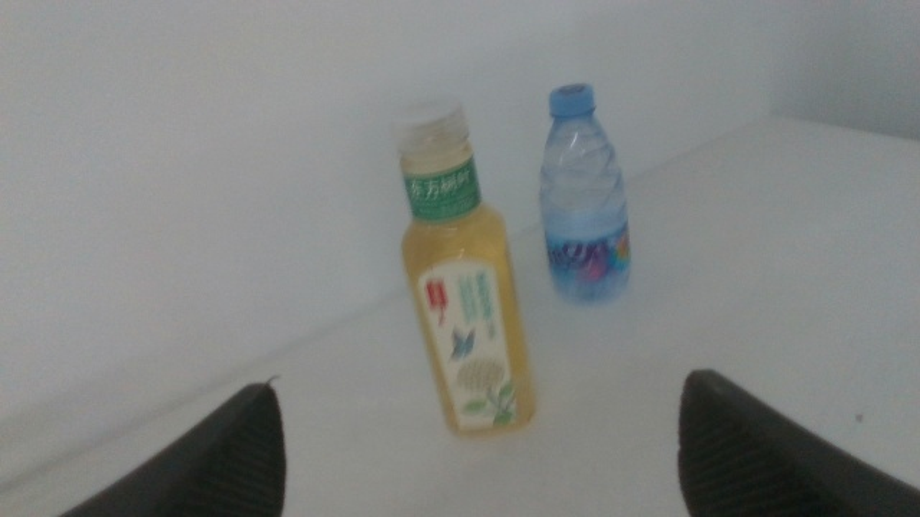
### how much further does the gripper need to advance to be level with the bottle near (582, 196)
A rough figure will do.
Around 353 millimeters

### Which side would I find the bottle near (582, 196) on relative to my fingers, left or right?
Right

